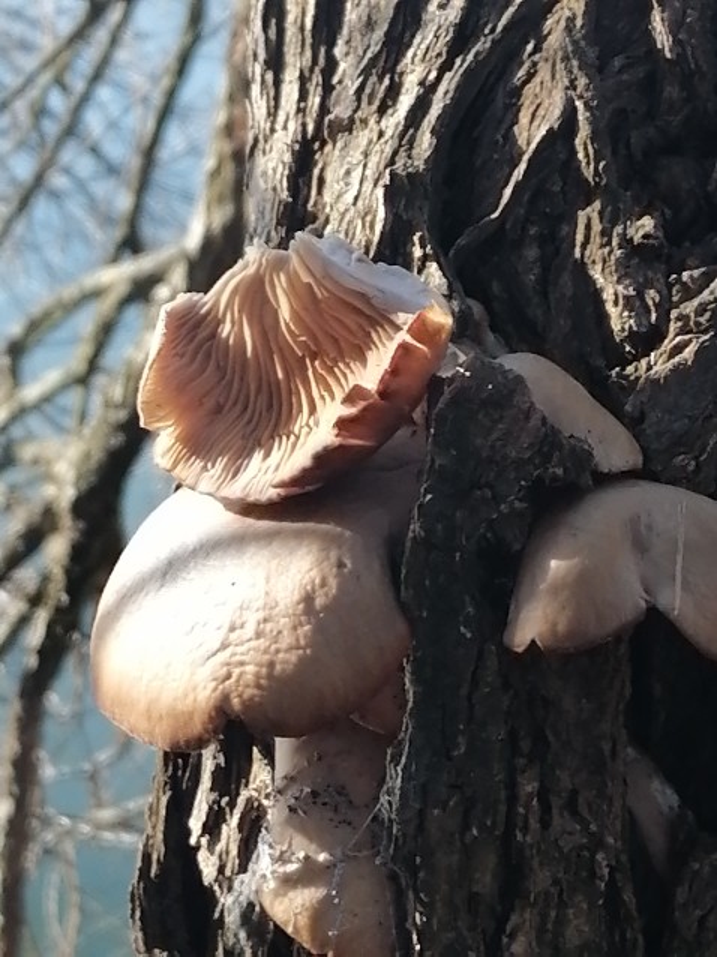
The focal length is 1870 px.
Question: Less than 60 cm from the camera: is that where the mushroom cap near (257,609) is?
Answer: Yes.

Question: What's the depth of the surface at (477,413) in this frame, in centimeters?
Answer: 38.4 cm.

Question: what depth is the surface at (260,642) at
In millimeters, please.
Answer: 385 mm.

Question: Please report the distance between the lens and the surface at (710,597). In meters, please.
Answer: 0.380 m.

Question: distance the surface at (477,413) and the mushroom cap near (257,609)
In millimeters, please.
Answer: 62 mm.

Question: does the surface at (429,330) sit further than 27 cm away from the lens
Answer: Yes.

